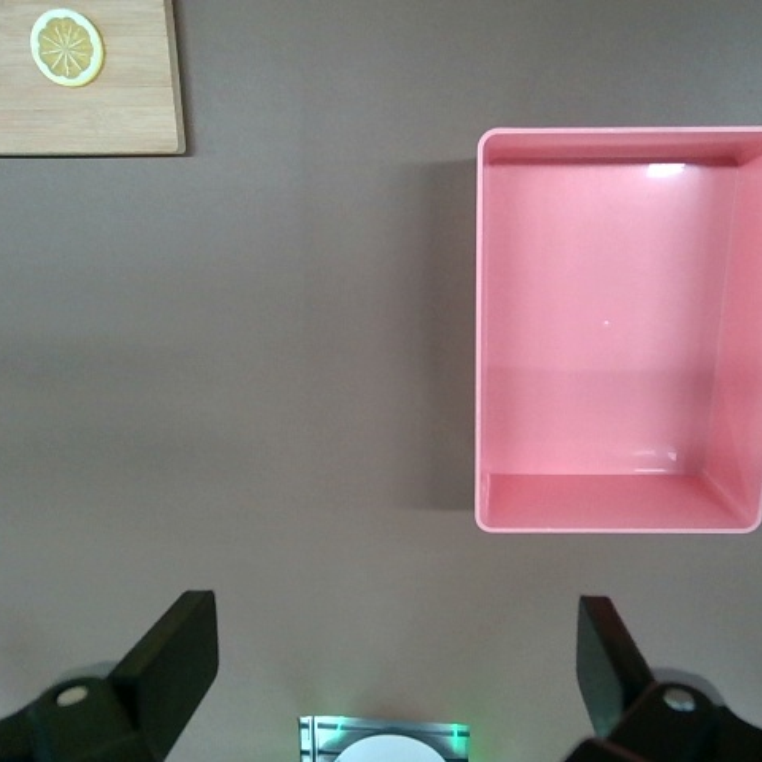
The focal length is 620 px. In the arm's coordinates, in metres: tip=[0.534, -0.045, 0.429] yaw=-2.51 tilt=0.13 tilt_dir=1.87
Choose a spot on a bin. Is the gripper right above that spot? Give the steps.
Bin: at (480, 316)
Where the gripper would land: (446, 339)
Error right in the image ≈ 0.029 m
Error up in the image ≈ 0.032 m
Image right, in the arm's axes = (cos(yaw), sin(yaw)) = (cos(-2.51), sin(-2.51)) = (-0.807, -0.590)
Image up, in the arm's axes = (-sin(yaw), cos(yaw)) = (0.590, -0.807)
Move = error right · image right + error up · image up = 0.029 · (-0.807, -0.590) + 0.032 · (0.590, -0.807) = (-0.005, -0.043) m
Target = tip + move = (0.534, -0.045) + (-0.005, -0.043) = (0.529, -0.088) m
Distance to move = √((-0.005)² + (-0.043)²) = 0.043 m
Lined up (within 0.02 m)? 0.043 ≥ 0.02, so no
